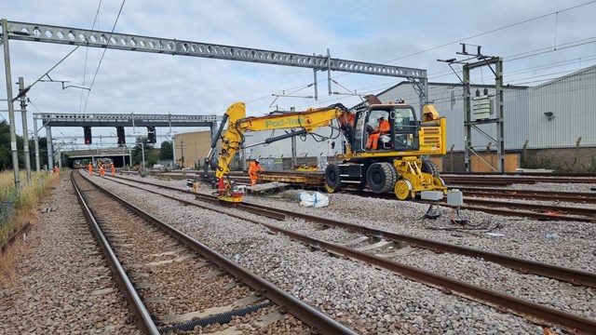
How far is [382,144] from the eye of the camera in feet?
49.8

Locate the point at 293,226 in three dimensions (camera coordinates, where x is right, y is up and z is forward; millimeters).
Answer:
(-104, -1461, 10336)

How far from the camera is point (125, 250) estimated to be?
8641 millimetres

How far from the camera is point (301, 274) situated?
20.0ft

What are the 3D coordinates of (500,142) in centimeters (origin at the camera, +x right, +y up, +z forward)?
(1175, 143, 2427)

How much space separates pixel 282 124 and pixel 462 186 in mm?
8140

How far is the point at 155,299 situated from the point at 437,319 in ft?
11.8

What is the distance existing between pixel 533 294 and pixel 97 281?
619cm

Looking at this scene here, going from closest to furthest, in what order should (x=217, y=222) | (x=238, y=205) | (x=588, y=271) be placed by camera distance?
(x=588, y=271) < (x=217, y=222) < (x=238, y=205)

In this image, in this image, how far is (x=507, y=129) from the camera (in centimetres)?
3133

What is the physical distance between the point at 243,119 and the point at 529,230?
1135 cm

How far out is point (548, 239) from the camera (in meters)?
8.14

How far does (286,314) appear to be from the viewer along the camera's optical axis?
4805 millimetres

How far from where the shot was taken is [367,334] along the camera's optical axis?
13.7 feet

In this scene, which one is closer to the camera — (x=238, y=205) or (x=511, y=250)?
(x=511, y=250)

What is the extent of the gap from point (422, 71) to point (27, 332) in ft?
103

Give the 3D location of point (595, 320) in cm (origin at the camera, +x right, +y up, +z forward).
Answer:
(296, -152, 416)

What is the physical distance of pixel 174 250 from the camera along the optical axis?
27.7ft

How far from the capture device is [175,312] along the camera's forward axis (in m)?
5.14

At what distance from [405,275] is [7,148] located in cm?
6282

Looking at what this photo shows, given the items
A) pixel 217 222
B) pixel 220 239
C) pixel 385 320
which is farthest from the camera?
pixel 217 222

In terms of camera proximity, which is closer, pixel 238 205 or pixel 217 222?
pixel 217 222

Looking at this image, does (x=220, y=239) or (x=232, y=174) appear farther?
(x=232, y=174)
